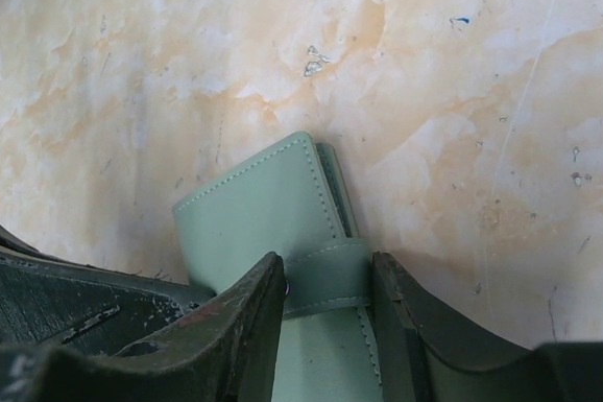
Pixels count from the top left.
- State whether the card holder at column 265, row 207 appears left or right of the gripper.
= left
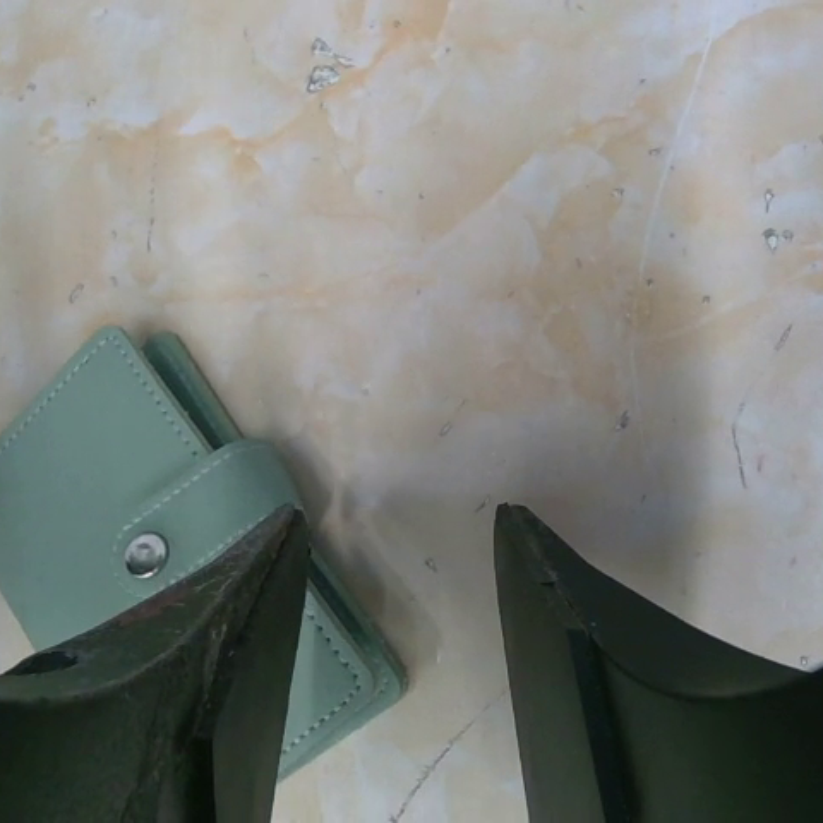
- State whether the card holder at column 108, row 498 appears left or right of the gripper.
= left
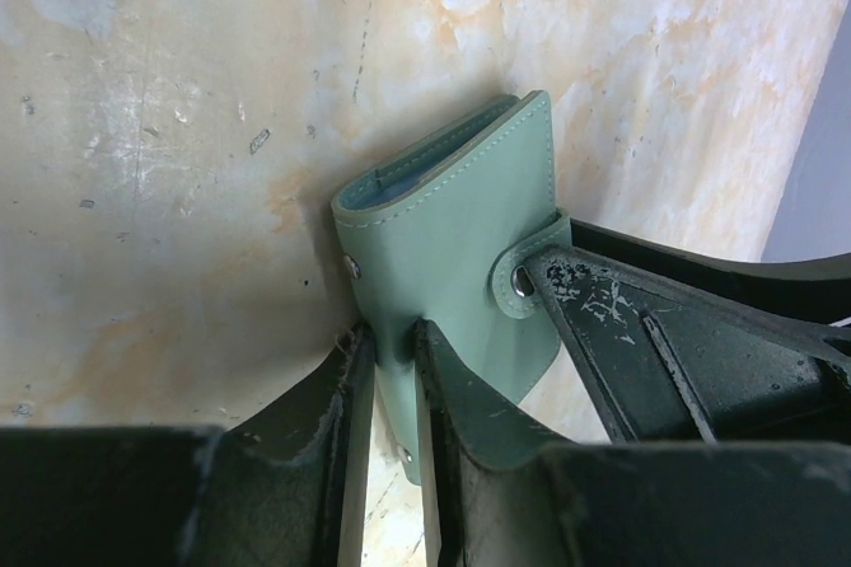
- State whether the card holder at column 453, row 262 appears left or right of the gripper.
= right
